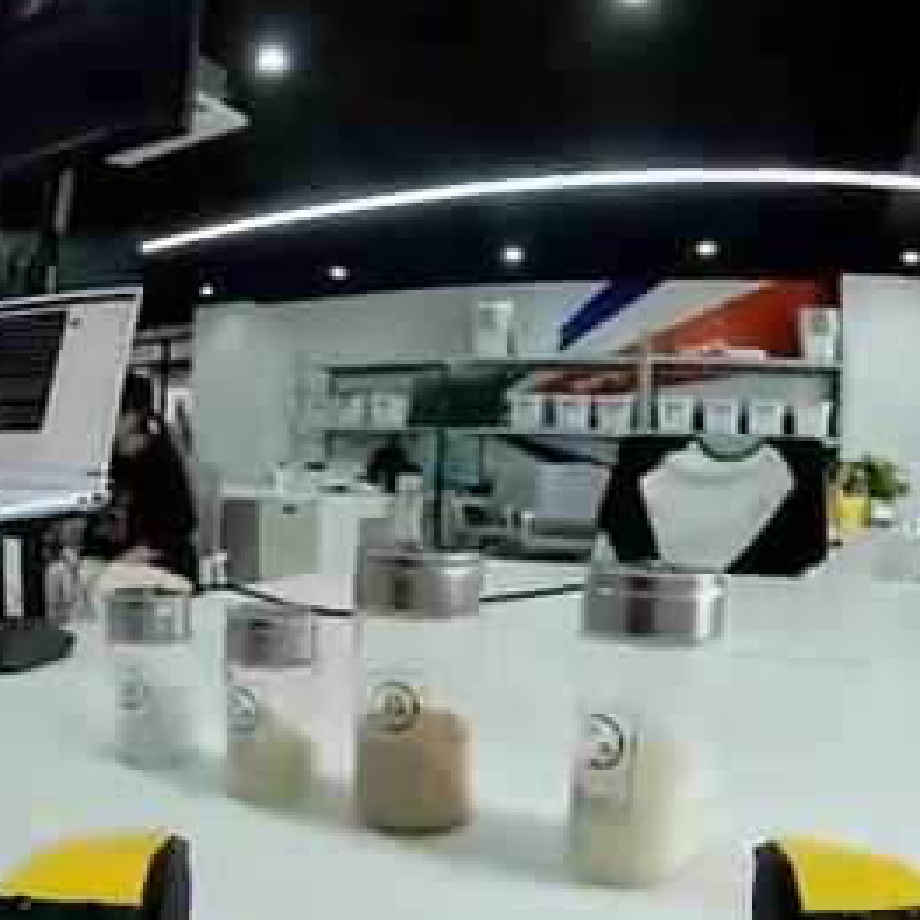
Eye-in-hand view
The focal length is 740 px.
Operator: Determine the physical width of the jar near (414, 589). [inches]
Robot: 1.9 inches
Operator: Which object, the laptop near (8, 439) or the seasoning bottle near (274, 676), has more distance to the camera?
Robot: the laptop
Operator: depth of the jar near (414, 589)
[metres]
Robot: 0.295 metres
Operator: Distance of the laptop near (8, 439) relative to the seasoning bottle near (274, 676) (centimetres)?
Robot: 67.1 centimetres
